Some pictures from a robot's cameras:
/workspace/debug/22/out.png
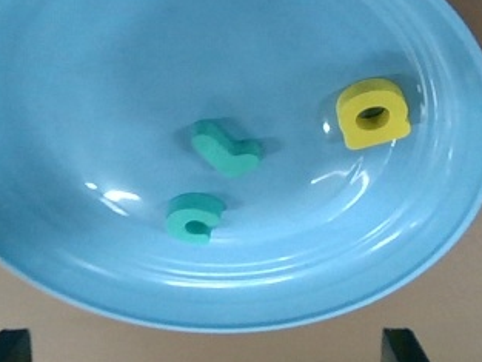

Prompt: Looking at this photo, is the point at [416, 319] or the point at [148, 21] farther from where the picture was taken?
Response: the point at [416, 319]

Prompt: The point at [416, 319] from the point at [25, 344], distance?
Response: about 22.2 centimeters

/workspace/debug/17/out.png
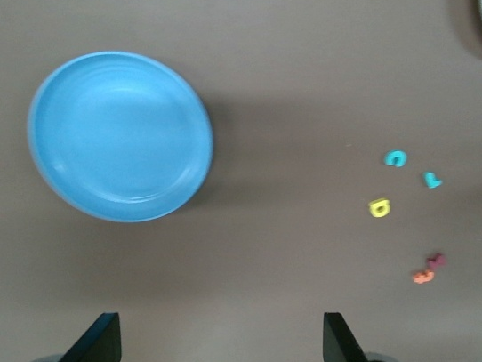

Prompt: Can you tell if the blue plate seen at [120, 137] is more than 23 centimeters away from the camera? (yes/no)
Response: yes

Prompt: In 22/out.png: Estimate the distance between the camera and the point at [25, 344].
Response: about 15.3 centimeters

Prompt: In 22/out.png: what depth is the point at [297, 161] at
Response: about 22.6 centimeters

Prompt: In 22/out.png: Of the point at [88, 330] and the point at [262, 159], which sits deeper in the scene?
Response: the point at [88, 330]

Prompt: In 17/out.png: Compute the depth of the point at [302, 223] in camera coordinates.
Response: about 48.5 centimeters

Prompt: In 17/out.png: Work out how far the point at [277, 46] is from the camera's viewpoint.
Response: about 39.6 centimeters

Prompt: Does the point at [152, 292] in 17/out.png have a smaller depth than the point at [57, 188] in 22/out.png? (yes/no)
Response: no

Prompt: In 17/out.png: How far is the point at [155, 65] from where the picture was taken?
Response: about 36.5 centimeters

